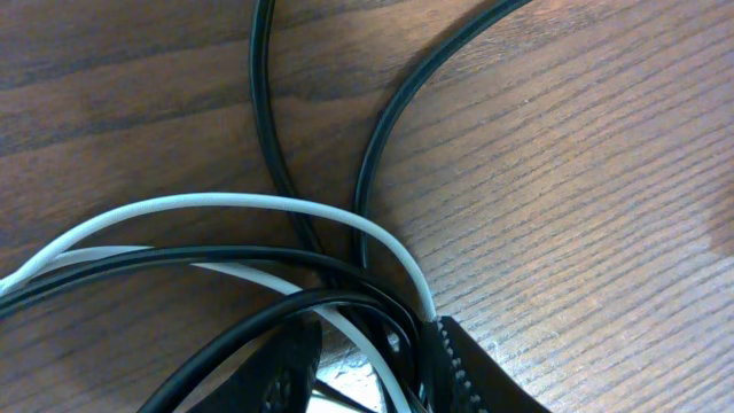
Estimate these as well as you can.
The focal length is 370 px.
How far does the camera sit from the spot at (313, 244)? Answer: Approximately 93 mm.
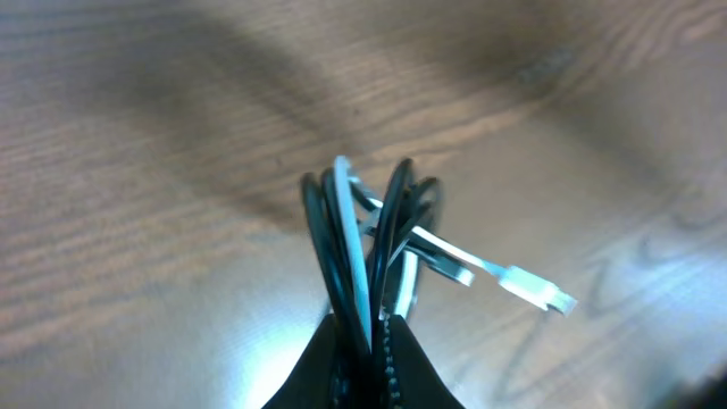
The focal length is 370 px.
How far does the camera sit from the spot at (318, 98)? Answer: Approximately 313 mm.
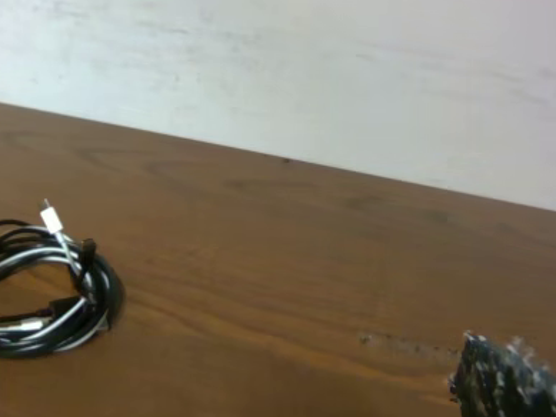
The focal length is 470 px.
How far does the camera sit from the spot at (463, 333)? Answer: Approximately 377 mm.
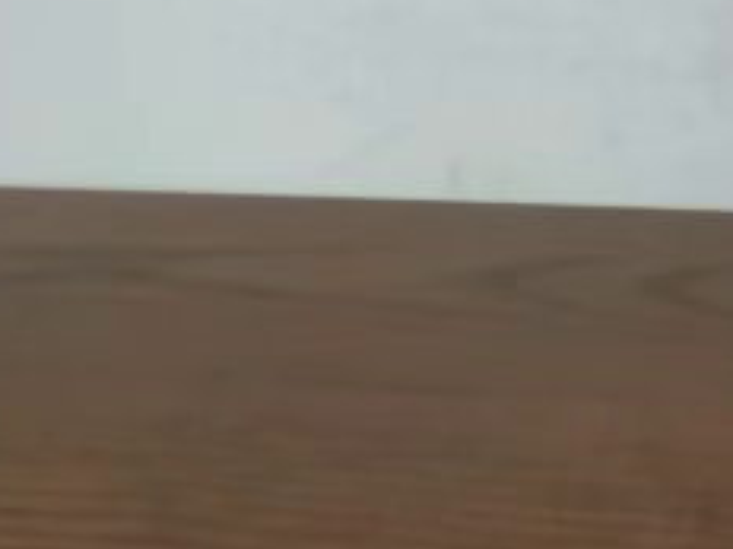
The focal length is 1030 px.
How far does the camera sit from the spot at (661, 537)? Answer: Approximately 346 mm.
